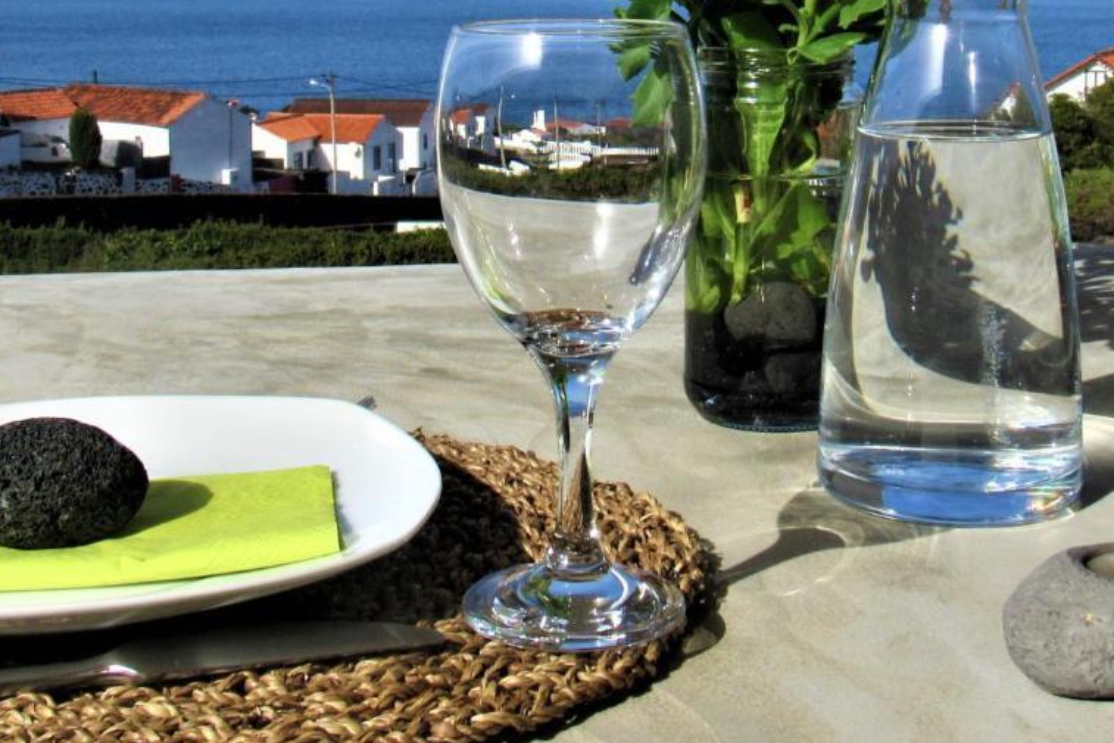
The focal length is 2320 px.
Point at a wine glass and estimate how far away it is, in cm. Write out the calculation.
Pixel: (571, 265)
Endpoints: (567, 19), (576, 649)
Span in the image = √((576 - 567)² + (649 - 19)²) = 630 px
Real span ≈ 19.3 cm
Depth = focal length × real span / span in the image = 2320 × 19.3 / 630 = 71.1 cm
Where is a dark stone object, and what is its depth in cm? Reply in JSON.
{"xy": [46, 484], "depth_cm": 73.2}
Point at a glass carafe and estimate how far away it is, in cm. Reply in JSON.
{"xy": [954, 193], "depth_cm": 83.6}
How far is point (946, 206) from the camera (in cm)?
83.5
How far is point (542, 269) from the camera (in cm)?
70.6
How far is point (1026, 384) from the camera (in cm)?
83.1
